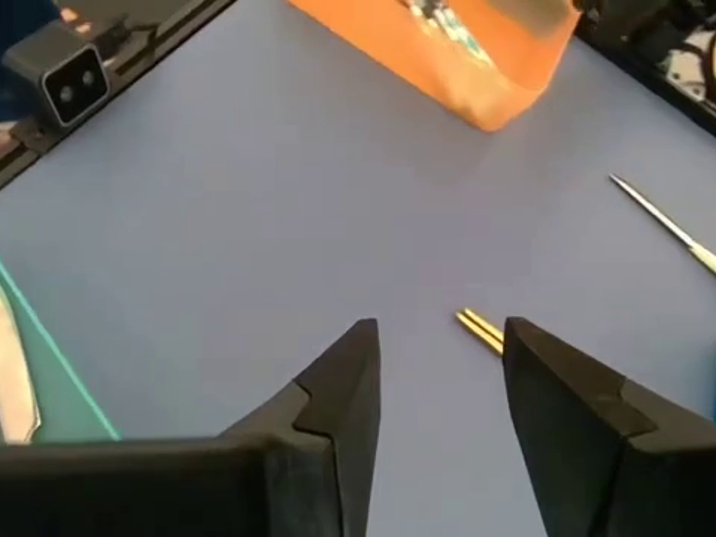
Taking depth into account, what's the distance between the point at (169, 297) and the point at (203, 88), in centimeters? Roughly is fine. Format: JSON
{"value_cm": 17}

How far apart, point to point, are the point at (694, 266) and the point at (309, 29), in centimeters? Roughly is fine. Format: JSON
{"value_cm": 43}

What depth does the camera see the point at (158, 85) at, in centimeters? Roughly is fine. Format: JSON
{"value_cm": 37}

Which is nearer to the camera, would you say: the point at (694, 266) or the point at (203, 88)? Format: JSON
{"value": "point at (203, 88)"}

Determine whether the point at (309, 29) is positioned farther from the camera than the point at (169, 297). Format: JSON
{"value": true}

How far away does the point at (569, 130) sit from the point where this was shot, in centimeters? Roughly is fine. Format: JSON
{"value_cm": 47}

